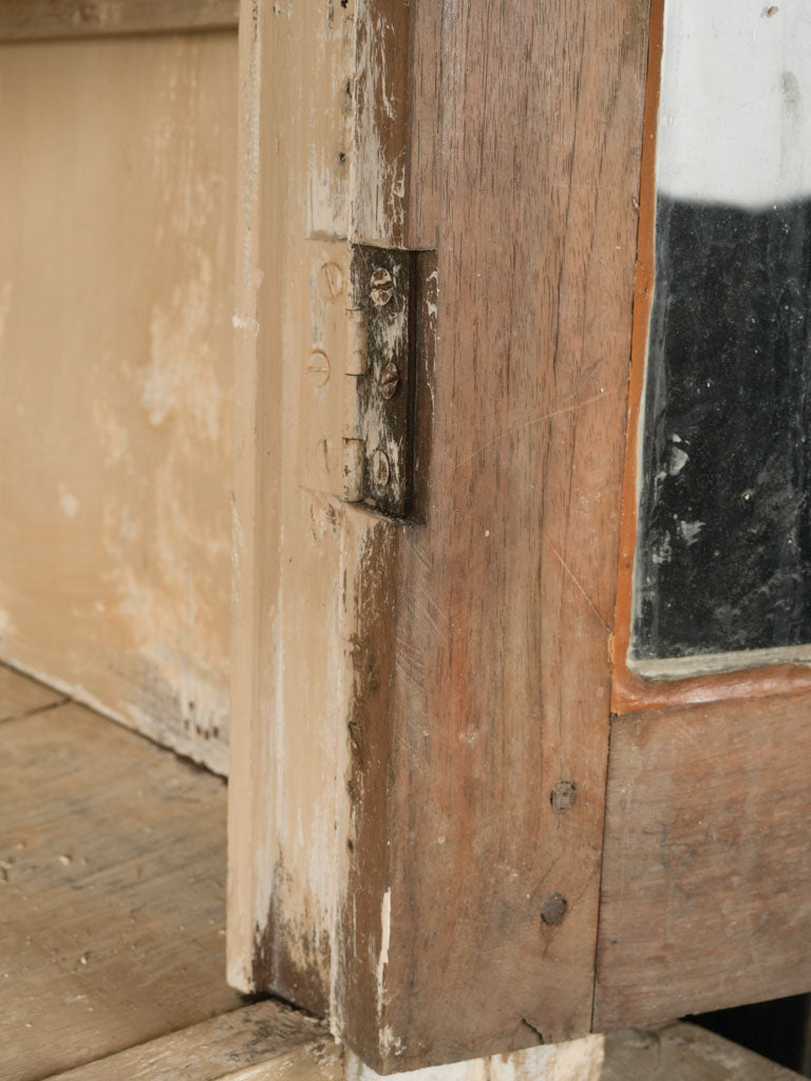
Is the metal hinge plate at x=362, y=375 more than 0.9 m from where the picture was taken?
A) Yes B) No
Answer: B
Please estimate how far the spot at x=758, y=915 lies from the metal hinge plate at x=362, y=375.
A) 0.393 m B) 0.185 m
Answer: B
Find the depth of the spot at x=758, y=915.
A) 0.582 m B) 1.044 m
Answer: A
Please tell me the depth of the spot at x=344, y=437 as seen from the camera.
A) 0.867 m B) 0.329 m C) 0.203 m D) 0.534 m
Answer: D
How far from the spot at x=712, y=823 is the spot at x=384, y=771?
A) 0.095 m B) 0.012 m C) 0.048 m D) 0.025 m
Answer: A
